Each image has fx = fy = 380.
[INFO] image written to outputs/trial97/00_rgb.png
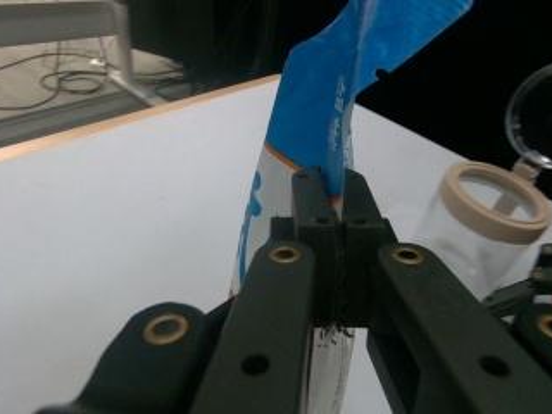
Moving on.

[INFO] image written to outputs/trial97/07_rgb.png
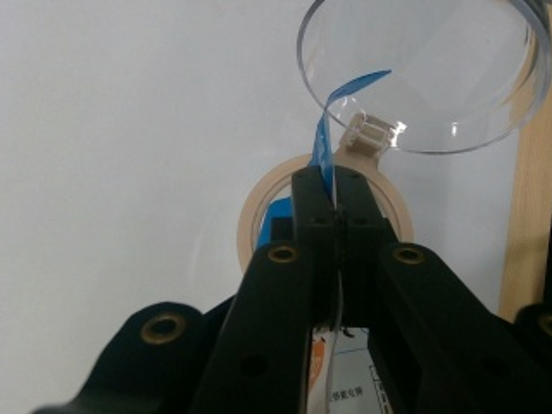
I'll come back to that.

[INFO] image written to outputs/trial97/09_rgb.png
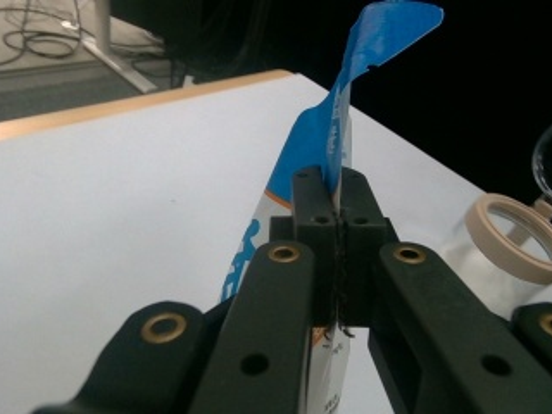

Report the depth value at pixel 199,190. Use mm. 341
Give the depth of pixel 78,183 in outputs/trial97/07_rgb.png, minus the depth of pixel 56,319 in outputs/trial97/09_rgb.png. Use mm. 36
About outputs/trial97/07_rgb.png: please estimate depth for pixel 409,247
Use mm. 80
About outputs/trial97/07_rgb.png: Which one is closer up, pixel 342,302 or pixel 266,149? pixel 342,302
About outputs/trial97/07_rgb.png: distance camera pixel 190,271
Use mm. 255
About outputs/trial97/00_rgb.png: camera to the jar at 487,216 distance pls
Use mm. 243
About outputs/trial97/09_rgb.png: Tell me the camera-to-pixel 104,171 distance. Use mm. 326
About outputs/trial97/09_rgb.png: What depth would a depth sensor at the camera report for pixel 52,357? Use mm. 211
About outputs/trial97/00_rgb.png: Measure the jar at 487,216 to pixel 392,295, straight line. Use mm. 214
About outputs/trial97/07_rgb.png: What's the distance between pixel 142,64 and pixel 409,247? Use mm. 259
